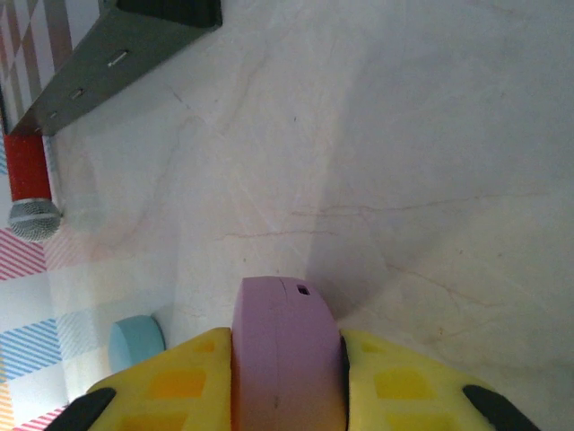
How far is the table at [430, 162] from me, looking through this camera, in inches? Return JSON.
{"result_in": 3.4}

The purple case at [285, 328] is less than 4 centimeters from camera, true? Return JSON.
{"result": false}

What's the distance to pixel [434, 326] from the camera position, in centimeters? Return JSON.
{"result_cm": 9.2}

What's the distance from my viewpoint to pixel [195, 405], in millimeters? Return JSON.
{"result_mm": 58}

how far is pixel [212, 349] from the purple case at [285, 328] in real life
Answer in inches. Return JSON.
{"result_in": 0.7}

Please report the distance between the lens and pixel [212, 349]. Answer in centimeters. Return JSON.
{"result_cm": 7.9}

